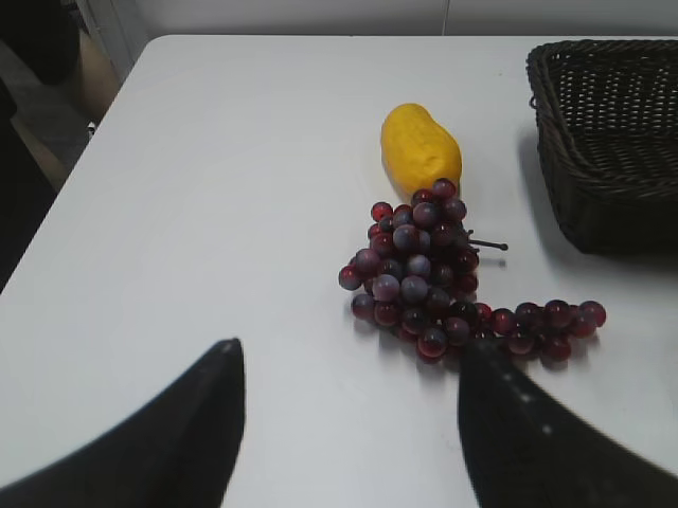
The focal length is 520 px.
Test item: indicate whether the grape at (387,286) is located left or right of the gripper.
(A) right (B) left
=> A
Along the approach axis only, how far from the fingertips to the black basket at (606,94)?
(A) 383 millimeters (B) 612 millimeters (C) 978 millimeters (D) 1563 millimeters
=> A
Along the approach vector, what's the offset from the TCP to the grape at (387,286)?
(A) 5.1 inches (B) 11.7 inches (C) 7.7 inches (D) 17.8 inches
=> C
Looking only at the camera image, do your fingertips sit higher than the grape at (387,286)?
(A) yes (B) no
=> B
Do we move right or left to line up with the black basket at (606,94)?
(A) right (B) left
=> A
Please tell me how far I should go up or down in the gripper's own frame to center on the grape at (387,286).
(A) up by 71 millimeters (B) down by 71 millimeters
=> B
